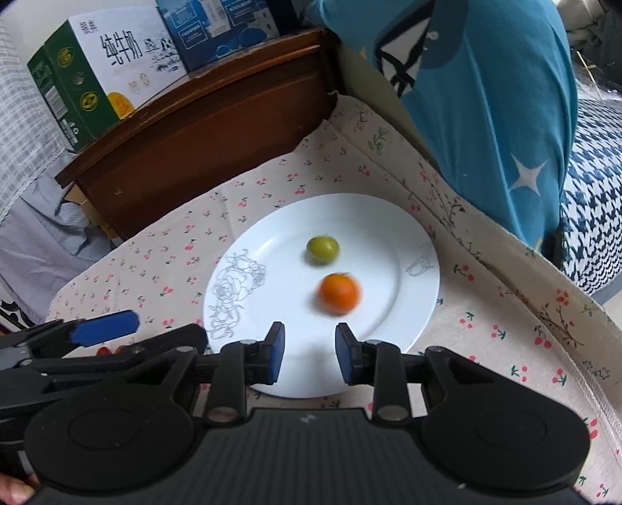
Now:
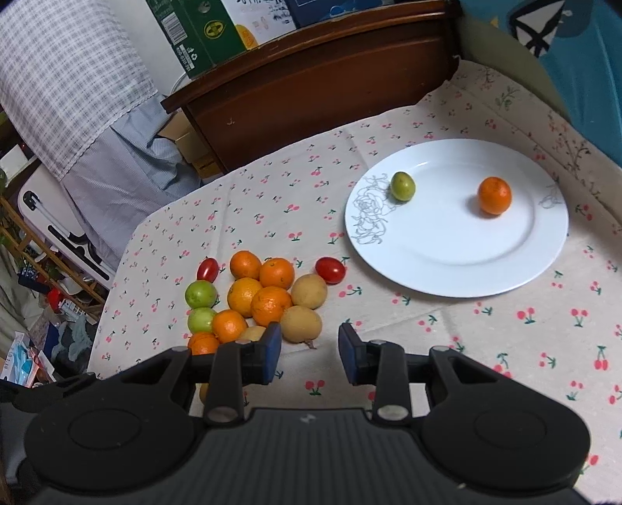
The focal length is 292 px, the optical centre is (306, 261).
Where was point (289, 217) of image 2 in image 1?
[164, 301]
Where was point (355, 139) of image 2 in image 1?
[228, 202]
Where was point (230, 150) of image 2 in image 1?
[123, 218]
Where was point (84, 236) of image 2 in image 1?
[14, 303]
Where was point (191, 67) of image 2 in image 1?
[75, 141]
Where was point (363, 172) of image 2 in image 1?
[229, 244]
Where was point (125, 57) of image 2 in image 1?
[30, 119]
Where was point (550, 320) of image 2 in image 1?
hidden
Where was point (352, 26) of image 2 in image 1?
[218, 79]
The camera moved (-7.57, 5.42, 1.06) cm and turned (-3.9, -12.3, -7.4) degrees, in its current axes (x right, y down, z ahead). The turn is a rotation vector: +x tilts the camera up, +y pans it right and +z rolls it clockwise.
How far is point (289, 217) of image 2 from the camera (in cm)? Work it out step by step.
Match in image 1: (164, 301)
Lens distortion: too large to triangulate
Estimated depth ≈ 30.9 cm
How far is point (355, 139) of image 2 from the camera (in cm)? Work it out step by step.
Match in image 1: (228, 202)
Lens distortion: too large to triangulate
Estimated depth ≈ 36.4 cm
